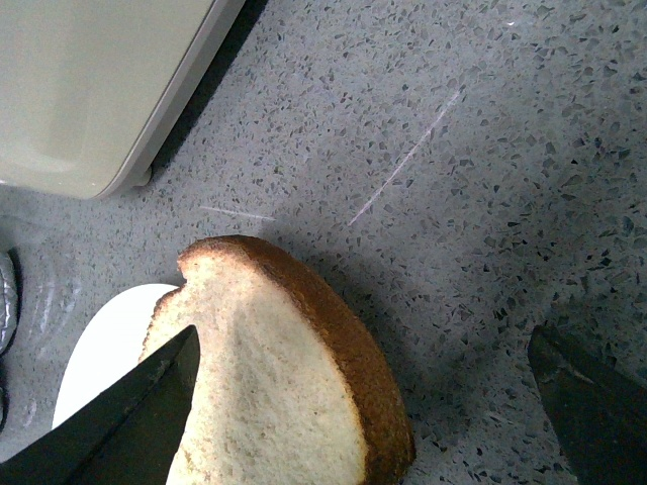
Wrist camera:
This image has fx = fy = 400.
To be in line with the bread at (297, 399), the fingertips should slide 1.4 centimetres to the left.
From the viewpoint of this photo, the bread at (297, 399) is 9.7 centimetres away.
In the gripper frame, the vertical correction needed to align with the bread at (297, 399) is 1.1 centimetres down.
